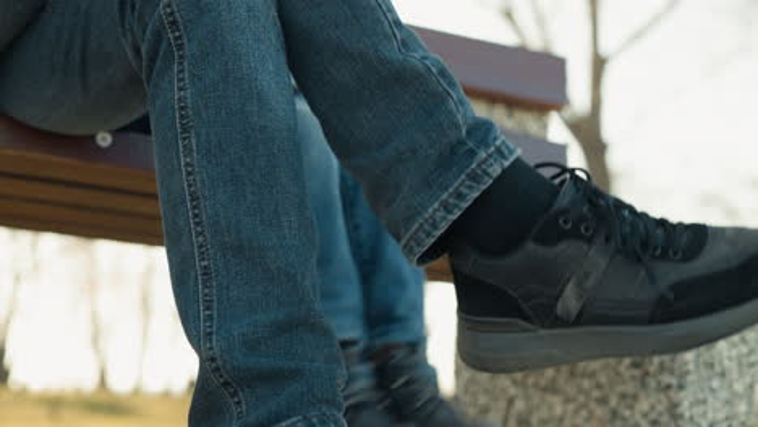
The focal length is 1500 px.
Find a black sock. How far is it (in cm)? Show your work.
Position in the image: (504, 211)
Edge pixels: (449, 246), (546, 178)
Apparent size = sqrt((546 - 449)^2 + (246 - 178)^2) = 118 px
Physical size ≈ 12.4 cm
Depth = focal length * physical size / apparent size = 1500 * 12.4 / 118 = 157.6 cm
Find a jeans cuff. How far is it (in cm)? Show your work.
Position in the image: (457, 201)
Edge pixels: (408, 257), (509, 143)
Apparent size = sqrt((509 - 408)^2 + (257 - 143)^2) = 152 px
Physical size ≈ 15.5 cm
Depth = focal length * physical size / apparent size = 1500 * 15.5 / 152 = 153.0 cm
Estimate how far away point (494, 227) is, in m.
1.565
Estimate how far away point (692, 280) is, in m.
1.644
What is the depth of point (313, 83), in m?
1.575
